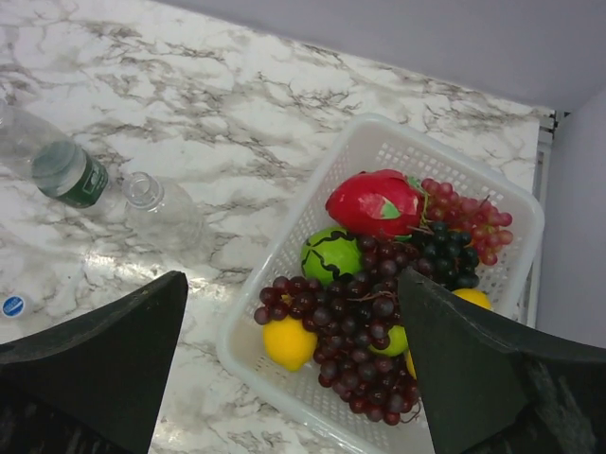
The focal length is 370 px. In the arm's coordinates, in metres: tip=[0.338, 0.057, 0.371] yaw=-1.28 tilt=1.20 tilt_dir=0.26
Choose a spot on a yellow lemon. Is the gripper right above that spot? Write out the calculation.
Yellow lemon: pixel (289, 344)
Going straight down, the gripper lands at: (286, 327)
Error right in the picture ≈ 0.003 m
Error up in the picture ≈ -0.018 m
Picture right, in the arm's axes = (cos(yaw), sin(yaw)) = (cos(-1.28), sin(-1.28)) = (0.287, -0.958)
Picture up, in the arm's axes = (-sin(yaw), cos(yaw)) = (0.958, 0.287)
Move = error right × picture right + error up × picture up = 0.003 × (0.287, -0.958) + (-0.018) × (0.958, 0.287) = (-0.016, -0.008) m
Goal = tip + move = (0.338, 0.057) + (-0.016, -0.008) = (0.322, 0.049) m
Distance to move = √((-0.016)² + (-0.008)²) = 0.018 m
Lined up (within 0.02 m)? 0.018 < 0.02, so yes
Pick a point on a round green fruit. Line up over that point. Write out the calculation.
Round green fruit: pixel (331, 254)
Going straight down, the gripper lands at: (286, 327)
Error right in the picture ≈ 0.052 m
Error up in the picture ≈ 0.079 m
Picture right, in the arm's axes = (cos(yaw), sin(yaw)) = (cos(-1.28), sin(-1.28)) = (0.287, -0.958)
Picture up, in the arm's axes = (-sin(yaw), cos(yaw)) = (0.958, 0.287)
Move = error right × picture right + error up × picture up = 0.052 × (0.287, -0.958) + 0.079 × (0.958, 0.287) = (0.091, -0.027) m
Goal = tip + move = (0.338, 0.057) + (0.091, -0.027) = (0.429, 0.030) m
Distance to move = √(0.091² + (-0.027)²) = 0.095 m
Lined up already (within 0.02 m)? 0.095 ≥ 0.02, so no
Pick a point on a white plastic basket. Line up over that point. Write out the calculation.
White plastic basket: pixel (373, 144)
Going straight down, the gripper lands at: (286, 327)
Error right in the picture ≈ 0.113 m
Error up in the picture ≈ 0.231 m
Picture right, in the arm's axes = (cos(yaw), sin(yaw)) = (cos(-1.28), sin(-1.28)) = (0.287, -0.958)
Picture up, in the arm's axes = (-sin(yaw), cos(yaw)) = (0.958, 0.287)
Move = error right × picture right + error up × picture up = 0.113 × (0.287, -0.958) + 0.231 × (0.958, 0.287) = (0.254, -0.042) m
Goal = tip + move = (0.338, 0.057) + (0.254, -0.042) = (0.592, 0.015) m
Distance to move = √(0.254² + (-0.042)²) = 0.257 m
Lined up already (within 0.02 m)? 0.257 ≥ 0.02, so no
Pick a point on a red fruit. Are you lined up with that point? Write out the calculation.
Red fruit: pixel (375, 203)
Going straight down, the gripper lands at: (286, 327)
Error right in the picture ≈ 0.104 m
Error up in the picture ≈ 0.138 m
Picture right, in the arm's axes = (cos(yaw), sin(yaw)) = (cos(-1.28), sin(-1.28)) = (0.287, -0.958)
Picture up, in the arm's axes = (-sin(yaw), cos(yaw)) = (0.958, 0.287)
Move = error right × picture right + error up × picture up = 0.104 × (0.287, -0.958) + 0.138 × (0.958, 0.287) = (0.162, -0.060) m
Goal = tip + move = (0.338, 0.057) + (0.162, -0.060) = (0.500, -0.003) m
Distance to move = √(0.162² + (-0.060)²) = 0.173 m
Lined up (within 0.02 m)? 0.173 ≥ 0.02, so no
